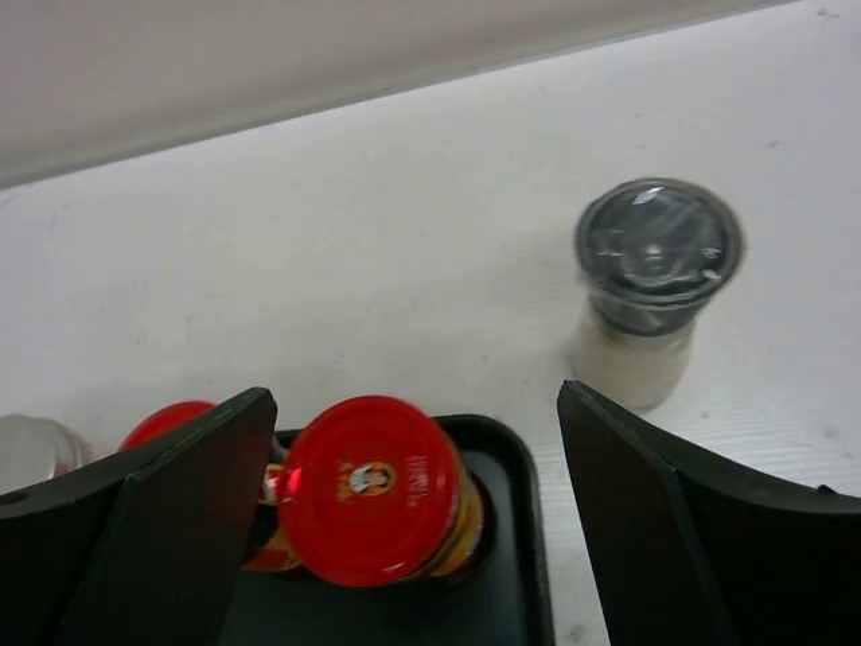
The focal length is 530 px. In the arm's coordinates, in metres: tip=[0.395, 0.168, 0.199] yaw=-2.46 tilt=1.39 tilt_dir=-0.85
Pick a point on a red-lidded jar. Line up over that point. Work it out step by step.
Red-lidded jar: at (373, 487)
Going straight down, the gripper lands at: (445, 437)
Error right in the image: about -0.024 m
Error up in the image: about -0.015 m
Image right, in the arm's axes = (cos(yaw), sin(yaw)) = (cos(-2.46), sin(-2.46)) = (-0.777, -0.630)
Image up, in the arm's axes = (-sin(yaw), cos(yaw)) = (0.630, -0.777)
Move = error right * image right + error up * image up = -0.024 * (-0.777, -0.630) + (-0.015) * (0.630, -0.777) = (0.009, 0.027) m
Target = tip + move = (0.395, 0.168) + (0.009, 0.027) = (0.404, 0.195) m
Length of the move = sqrt(0.009^2 + 0.027^2) = 0.028 m
Already lined up (within 0.02 m)? 0.028 >= 0.02, so no
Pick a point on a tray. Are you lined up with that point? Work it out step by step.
Tray: at (525, 565)
Going straight down, the gripper lands at: (445, 437)
Error right in the image: about 0.012 m
Error up in the image: about -0.029 m
Image right, in the arm's axes = (cos(yaw), sin(yaw)) = (cos(-2.46), sin(-2.46)) = (-0.777, -0.630)
Image up, in the arm's axes = (-sin(yaw), cos(yaw)) = (0.630, -0.777)
Move = error right * image right + error up * image up = 0.012 * (-0.777, -0.630) + (-0.029) * (0.630, -0.777) = (-0.028, 0.015) m
Target = tip + move = (0.395, 0.168) + (-0.028, 0.015) = (0.367, 0.183) m
Length of the move = sqrt((-0.028)^2 + 0.015^2) = 0.032 m
Lined up (within 0.02 m)? 0.032 >= 0.02, so no
